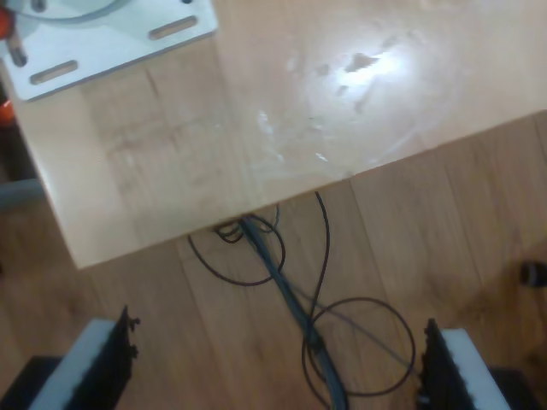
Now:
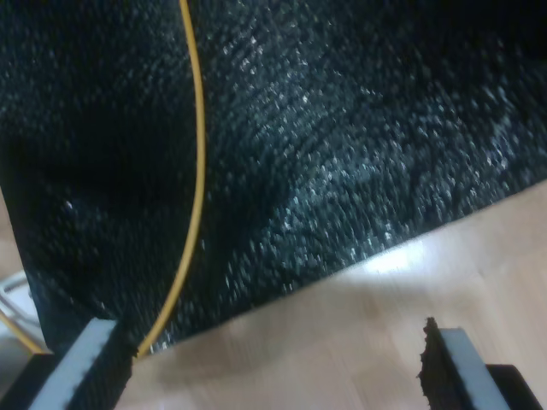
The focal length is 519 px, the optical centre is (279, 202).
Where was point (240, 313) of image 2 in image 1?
out of view
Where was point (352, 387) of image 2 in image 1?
out of view
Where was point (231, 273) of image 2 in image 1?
out of view
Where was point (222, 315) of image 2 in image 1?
out of view
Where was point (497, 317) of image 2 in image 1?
out of view
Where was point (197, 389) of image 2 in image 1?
out of view
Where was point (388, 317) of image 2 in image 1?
out of view
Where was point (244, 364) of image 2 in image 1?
out of view
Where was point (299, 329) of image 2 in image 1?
out of view
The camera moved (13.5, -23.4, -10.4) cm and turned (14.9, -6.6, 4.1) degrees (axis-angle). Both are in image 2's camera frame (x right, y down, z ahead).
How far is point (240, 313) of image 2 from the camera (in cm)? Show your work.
Match in image 1: out of view, so can't triangulate
Depth ≈ 37.0 cm
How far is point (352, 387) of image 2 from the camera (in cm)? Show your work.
Match in image 1: out of view, so can't triangulate
Depth ≈ 35.4 cm
